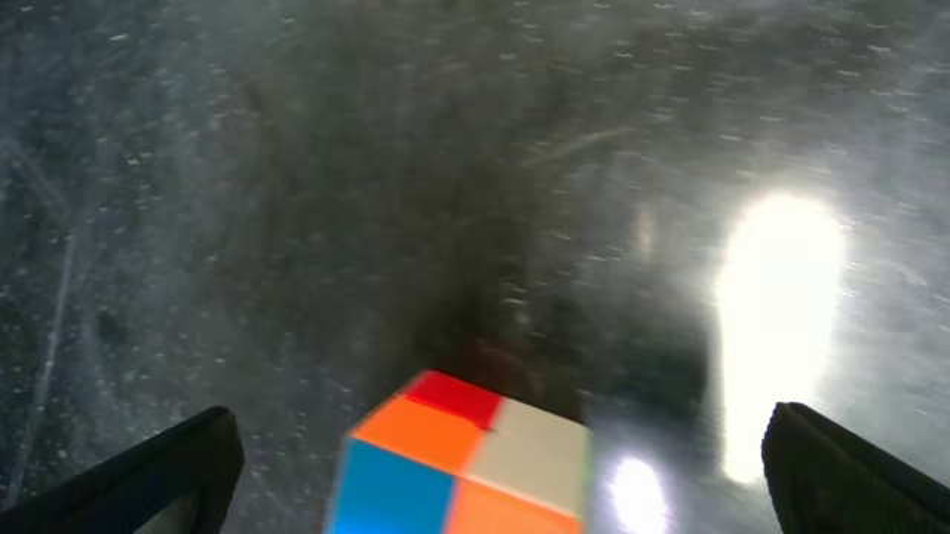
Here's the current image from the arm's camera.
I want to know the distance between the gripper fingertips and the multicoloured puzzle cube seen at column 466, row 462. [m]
0.012 meters

